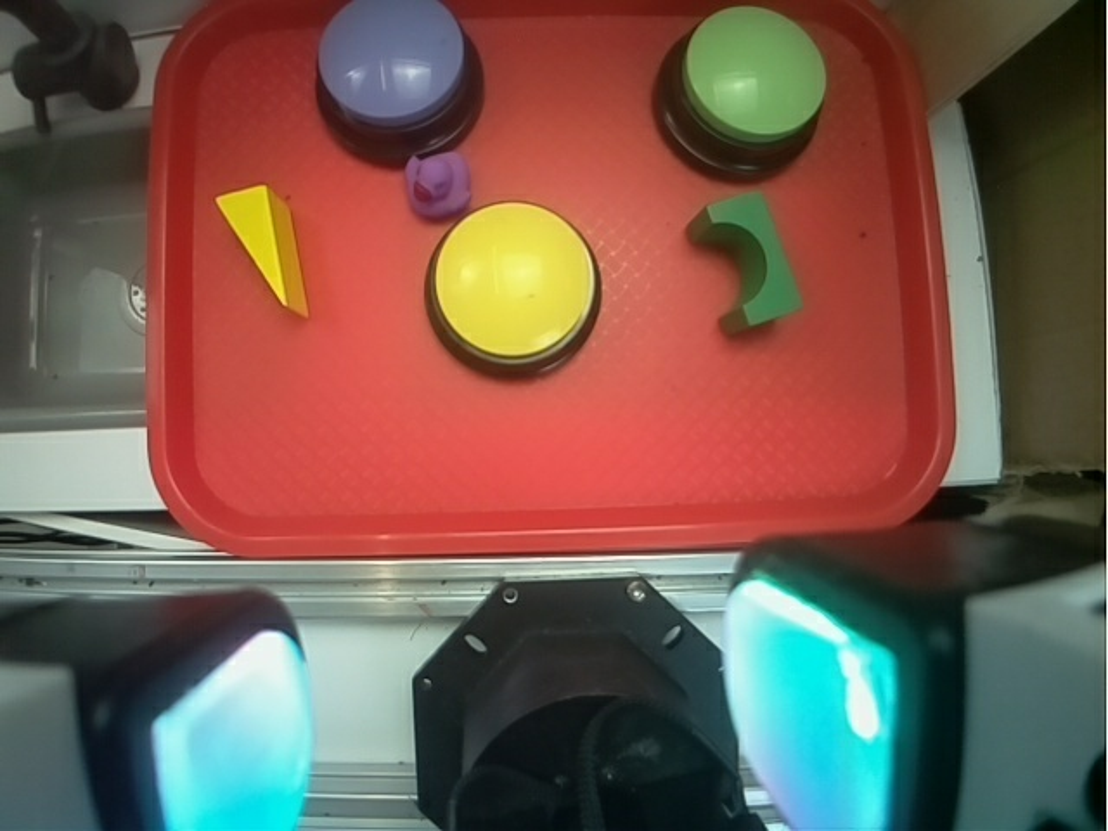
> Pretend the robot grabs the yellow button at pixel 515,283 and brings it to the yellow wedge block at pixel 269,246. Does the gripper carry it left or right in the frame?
Left
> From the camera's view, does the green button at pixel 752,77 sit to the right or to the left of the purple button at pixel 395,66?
Right
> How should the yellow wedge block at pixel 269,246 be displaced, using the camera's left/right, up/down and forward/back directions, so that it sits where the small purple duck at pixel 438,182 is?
7.8 centimeters right, 3.2 centimeters up, 0.7 centimeters forward
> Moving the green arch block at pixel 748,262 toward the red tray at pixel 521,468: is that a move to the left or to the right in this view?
Left
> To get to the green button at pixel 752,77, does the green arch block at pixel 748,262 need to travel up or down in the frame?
Up
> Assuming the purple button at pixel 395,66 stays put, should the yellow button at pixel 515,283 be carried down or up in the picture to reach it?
Up
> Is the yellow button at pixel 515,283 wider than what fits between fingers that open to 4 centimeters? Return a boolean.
True
